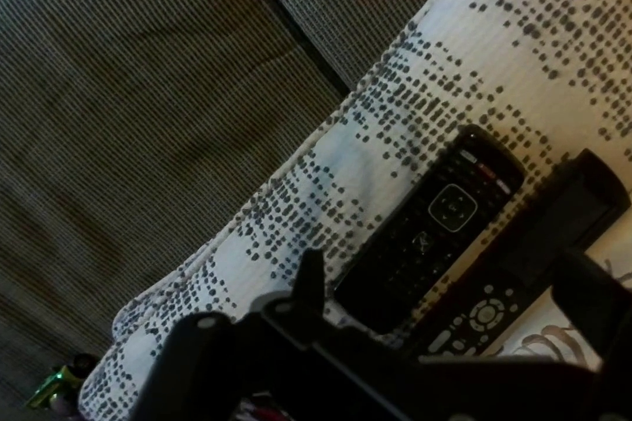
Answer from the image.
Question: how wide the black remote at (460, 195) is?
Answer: 0.053 meters

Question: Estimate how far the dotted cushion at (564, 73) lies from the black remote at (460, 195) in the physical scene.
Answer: 0.111 meters

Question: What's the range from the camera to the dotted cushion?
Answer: 0.290 meters

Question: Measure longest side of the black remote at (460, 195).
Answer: 0.150 meters

